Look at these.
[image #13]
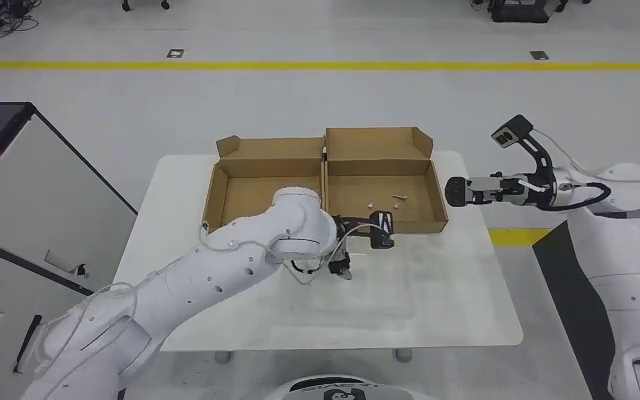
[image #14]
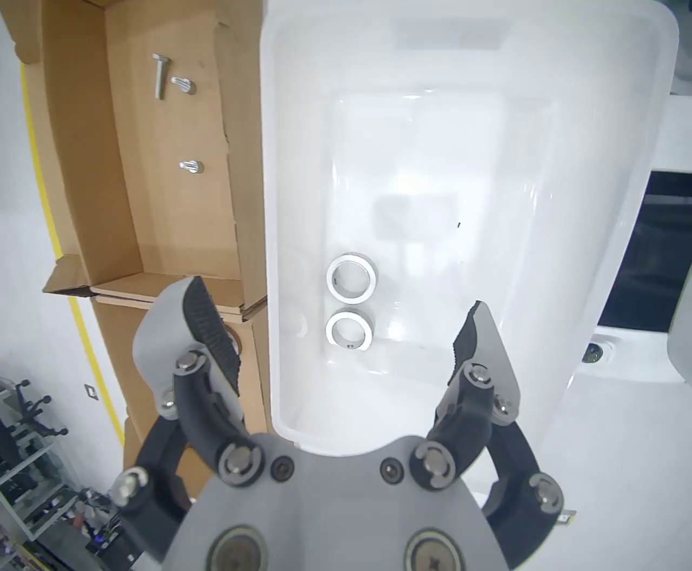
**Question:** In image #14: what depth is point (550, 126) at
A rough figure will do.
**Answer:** 18 cm

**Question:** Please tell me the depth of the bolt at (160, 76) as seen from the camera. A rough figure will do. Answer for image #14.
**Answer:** 24 cm

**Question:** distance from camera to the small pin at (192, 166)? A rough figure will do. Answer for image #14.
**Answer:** 26 cm

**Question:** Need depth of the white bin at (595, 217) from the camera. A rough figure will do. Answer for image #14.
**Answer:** 19 cm

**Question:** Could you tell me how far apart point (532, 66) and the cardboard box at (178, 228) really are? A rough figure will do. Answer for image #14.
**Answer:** 37 cm

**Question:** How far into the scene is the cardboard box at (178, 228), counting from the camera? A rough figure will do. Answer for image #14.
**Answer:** 30 cm

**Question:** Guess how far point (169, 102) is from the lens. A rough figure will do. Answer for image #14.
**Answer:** 25 cm

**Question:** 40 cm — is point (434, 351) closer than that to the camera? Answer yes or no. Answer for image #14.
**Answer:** Yes

